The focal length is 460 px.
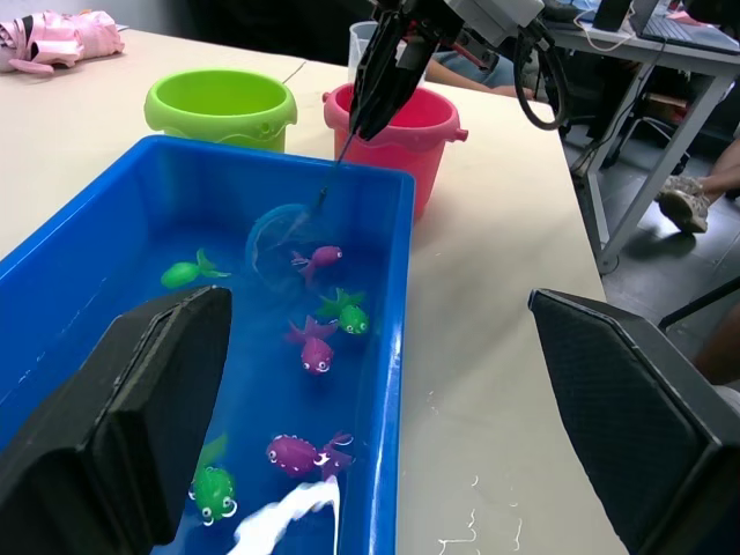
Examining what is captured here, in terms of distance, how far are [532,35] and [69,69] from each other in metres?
0.69

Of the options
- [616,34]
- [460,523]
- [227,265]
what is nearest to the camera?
[460,523]

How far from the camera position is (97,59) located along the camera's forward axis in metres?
0.71

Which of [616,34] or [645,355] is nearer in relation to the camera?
[645,355]

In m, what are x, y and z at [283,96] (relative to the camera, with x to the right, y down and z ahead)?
(-0.072, -0.162, 0.406)

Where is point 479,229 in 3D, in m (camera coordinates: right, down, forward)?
(0.114, -0.047, 0.449)

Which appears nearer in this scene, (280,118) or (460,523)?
(460,523)

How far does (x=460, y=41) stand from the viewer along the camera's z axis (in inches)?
11.07

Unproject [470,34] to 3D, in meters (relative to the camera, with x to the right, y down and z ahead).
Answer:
(0.065, -0.150, 0.277)

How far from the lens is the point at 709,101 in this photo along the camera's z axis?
1.00m

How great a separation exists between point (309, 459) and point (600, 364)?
173mm

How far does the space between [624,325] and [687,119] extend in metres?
1.26

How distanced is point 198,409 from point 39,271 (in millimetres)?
215

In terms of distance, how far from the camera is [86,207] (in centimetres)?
26.5

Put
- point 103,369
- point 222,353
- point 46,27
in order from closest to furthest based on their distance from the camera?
point 103,369 → point 222,353 → point 46,27

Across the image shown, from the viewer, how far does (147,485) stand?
0.206ft

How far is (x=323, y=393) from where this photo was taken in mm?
258

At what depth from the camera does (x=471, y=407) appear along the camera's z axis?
285mm

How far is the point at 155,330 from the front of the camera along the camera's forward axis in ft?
0.23

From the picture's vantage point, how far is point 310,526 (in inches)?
7.99

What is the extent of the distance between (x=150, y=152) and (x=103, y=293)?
109mm

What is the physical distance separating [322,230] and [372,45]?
134 mm

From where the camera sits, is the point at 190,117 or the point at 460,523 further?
the point at 190,117
